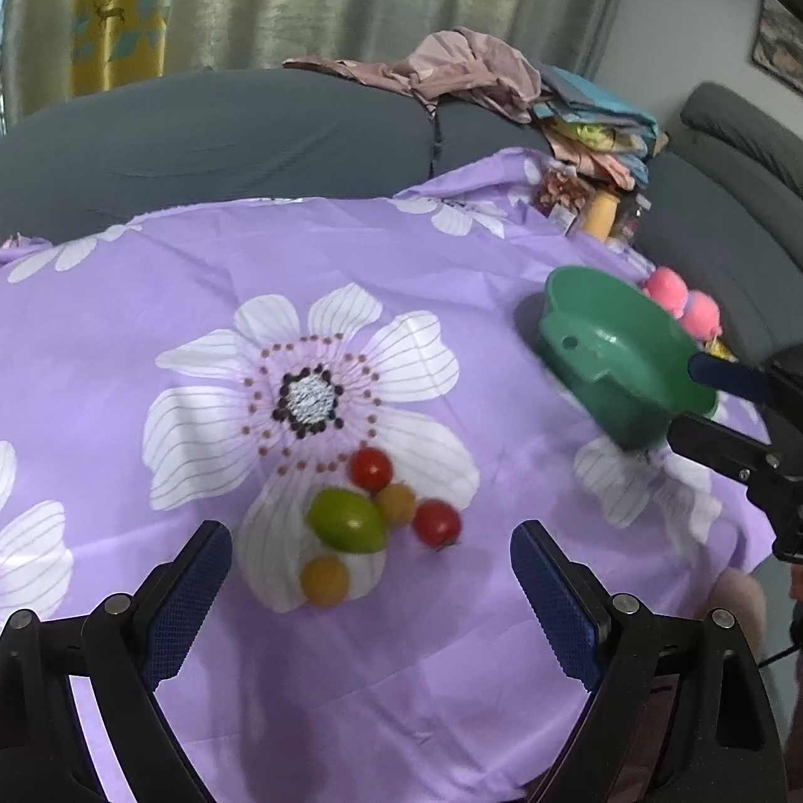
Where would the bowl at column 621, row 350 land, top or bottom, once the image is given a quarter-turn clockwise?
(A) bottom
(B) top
(A)

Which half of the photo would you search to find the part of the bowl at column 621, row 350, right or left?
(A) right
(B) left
(A)

